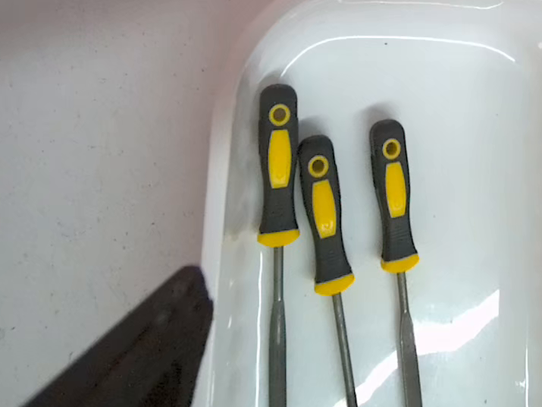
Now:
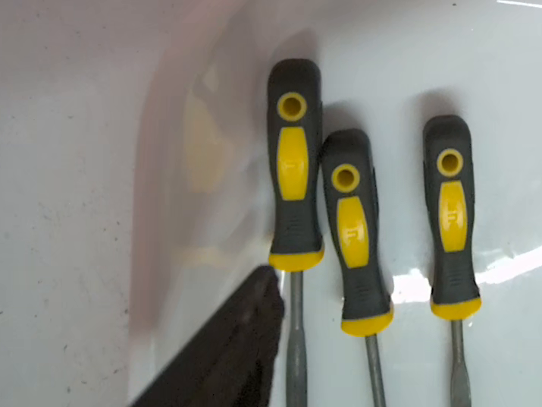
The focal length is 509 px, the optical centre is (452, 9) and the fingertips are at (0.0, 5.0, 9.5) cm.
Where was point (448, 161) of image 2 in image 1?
[390, 147]
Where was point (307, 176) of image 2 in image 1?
[290, 168]
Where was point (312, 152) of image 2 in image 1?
[293, 149]
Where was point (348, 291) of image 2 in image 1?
[320, 259]
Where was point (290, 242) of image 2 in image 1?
[275, 223]
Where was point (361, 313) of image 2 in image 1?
[331, 276]
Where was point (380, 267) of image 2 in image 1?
[343, 238]
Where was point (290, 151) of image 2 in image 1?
[278, 149]
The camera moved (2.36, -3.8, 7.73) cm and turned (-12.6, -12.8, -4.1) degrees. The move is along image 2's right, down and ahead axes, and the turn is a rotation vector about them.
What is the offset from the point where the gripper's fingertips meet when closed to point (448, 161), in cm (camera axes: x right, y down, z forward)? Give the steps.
Match in image 1: (390, 147)
Lens distortion: small
Corrected for the turn = (390, 147) rotated by (12.6, 12.8, 4.1) degrees = (499, 31)
Disparity in y = 31 − 161 = -130 px
Pixels from centre = 31 − 9 = 22 px
Depth = (focal length × move down − pixels from centre × move ahead) / disparity = (509 × (-3.8) − 22 × 7.73) / (-130) = (-1934.2 − 170.06) / (-130) = -2104.26 / (-130) = 16.2 cm
Right of the camera ≈ -0.1 cm
Down from the camera ≈ 4.5 cm
From the fingertips = (right, down, depth) − fingertips = (-0.1, 4.5, 16.2) − (0.0, 5.0, 9.5) = (-0.1, -0.5, 6.7) cm
Would closing now pinch that exact spot? no
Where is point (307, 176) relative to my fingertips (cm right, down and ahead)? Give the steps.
Match in image 1: (290, 168)
Lens distortion: small
Corrected for the turn = (290, 168) rotated by (12.6, 12.8, 4.1) degrees = (407, 40)
Disparity in y = 40 − 176 = -136 px
Pixels from centre = 40 − 9 = 31 px
Depth = (focal length × move down − pixels from centre × move ahead) / disparity = (509 × (-3.8) − 31 × 7.73) / (-136) = (-1934.2 − 239.63) / (-136) = -2173.83 / (-136) = 16.0 cm
Right of the camera ≈ -4.6 cm
Down from the camera ≈ 4.9 cm
From the fingertips = (right, down, depth) − fingertips = (-4.6, 4.9, 16.0) − (0.0, 5.0, 9.5) = (-4.6, -0.1, 6.5) cm
Would closing now pinch that exact spot? no
